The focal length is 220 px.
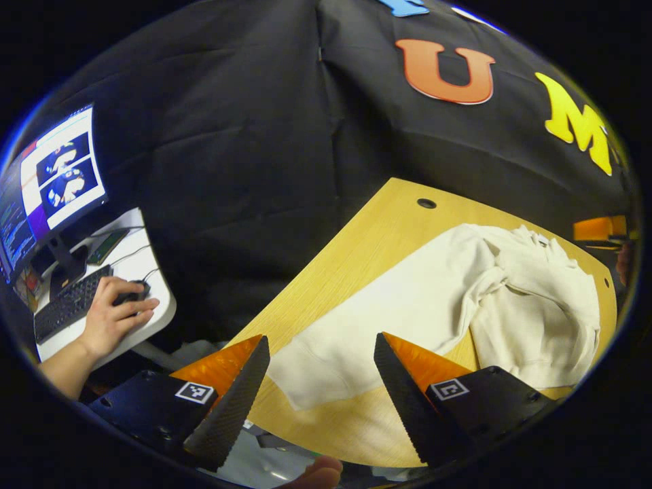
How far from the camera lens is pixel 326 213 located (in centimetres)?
78.5

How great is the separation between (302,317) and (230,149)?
0.52 meters

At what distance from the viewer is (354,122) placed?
58.8 centimetres

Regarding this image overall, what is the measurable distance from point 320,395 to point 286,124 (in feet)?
2.22

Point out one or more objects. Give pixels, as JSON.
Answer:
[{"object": "monitor", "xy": [58, 170]}]

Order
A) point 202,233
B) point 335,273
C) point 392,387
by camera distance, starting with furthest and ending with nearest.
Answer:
point 202,233, point 335,273, point 392,387

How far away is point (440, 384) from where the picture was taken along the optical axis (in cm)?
6.3

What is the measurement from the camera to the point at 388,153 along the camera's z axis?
607mm

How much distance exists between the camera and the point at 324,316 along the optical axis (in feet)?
0.78

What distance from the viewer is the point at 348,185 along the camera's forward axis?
0.75m

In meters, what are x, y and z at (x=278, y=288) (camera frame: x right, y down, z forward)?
(-0.200, 0.207, 0.874)

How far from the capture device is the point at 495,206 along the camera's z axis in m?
0.49

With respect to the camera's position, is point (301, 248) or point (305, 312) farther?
point (301, 248)

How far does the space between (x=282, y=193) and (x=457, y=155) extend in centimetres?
54.3

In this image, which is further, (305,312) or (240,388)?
(305,312)

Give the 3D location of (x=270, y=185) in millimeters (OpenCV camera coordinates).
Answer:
(-167, -203, 624)

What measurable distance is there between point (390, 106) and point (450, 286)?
0.57m

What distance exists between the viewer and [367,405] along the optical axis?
0.16 m
